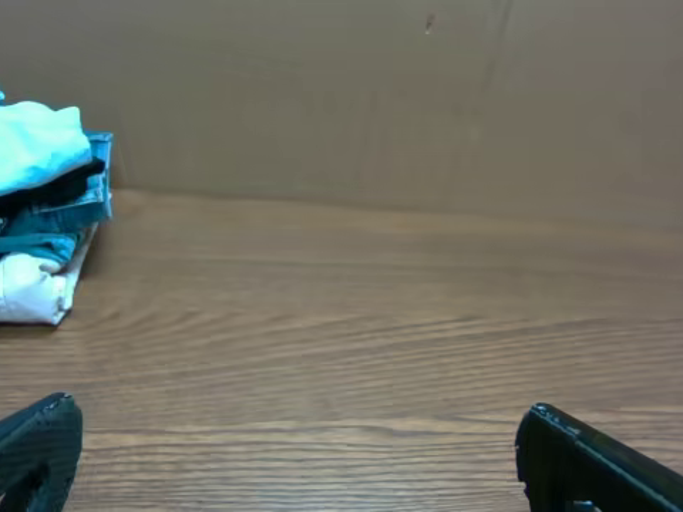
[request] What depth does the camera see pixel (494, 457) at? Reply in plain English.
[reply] It's about 31.9 centimetres away.
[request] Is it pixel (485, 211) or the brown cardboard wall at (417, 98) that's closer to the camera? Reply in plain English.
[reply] The nearer one is the brown cardboard wall at (417, 98).
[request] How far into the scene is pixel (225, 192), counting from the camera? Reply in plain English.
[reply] Close to 60.6 centimetres.
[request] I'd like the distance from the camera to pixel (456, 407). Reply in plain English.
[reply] Approximately 35.2 centimetres.
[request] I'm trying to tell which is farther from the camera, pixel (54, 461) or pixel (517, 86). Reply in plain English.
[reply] Pixel (517, 86) is farther.
